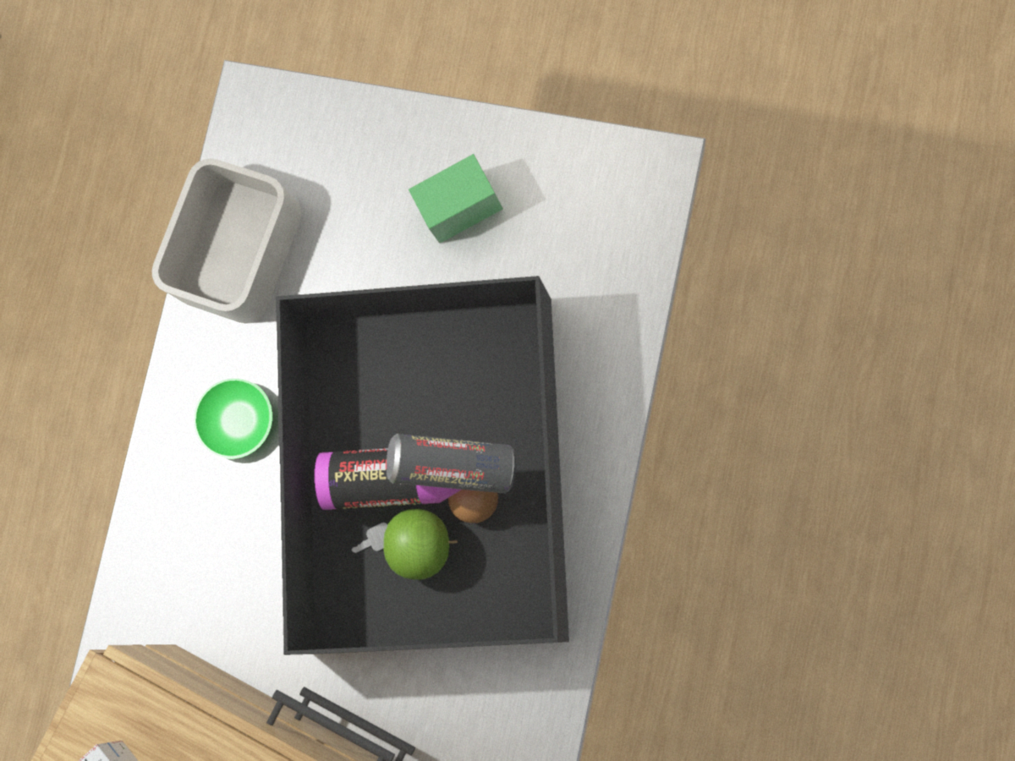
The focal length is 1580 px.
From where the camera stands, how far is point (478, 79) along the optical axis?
2.846 metres

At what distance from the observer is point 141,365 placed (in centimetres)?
284.7

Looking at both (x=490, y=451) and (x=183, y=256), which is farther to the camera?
(x=183, y=256)

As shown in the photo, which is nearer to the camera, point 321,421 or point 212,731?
point 212,731

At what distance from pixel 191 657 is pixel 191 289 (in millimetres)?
443

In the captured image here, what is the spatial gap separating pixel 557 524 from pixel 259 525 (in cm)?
36.6

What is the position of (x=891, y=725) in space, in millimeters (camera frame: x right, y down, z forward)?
(626, 562, 2566)

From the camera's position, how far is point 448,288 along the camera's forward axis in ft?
5.788

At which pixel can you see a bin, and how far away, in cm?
[227,241], 192.4 cm

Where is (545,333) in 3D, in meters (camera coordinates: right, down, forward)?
(0.042, -0.052, 1.762)

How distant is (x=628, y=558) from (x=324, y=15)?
1140 mm

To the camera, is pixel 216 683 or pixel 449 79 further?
pixel 449 79

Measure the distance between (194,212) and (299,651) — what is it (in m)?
0.552

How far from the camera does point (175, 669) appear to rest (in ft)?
5.567

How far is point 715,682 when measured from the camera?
2616mm

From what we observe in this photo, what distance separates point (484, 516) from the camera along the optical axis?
1.785 m

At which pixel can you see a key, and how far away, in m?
(373, 539), 1.835 m

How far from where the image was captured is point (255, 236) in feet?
6.299

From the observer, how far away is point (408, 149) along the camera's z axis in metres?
1.914
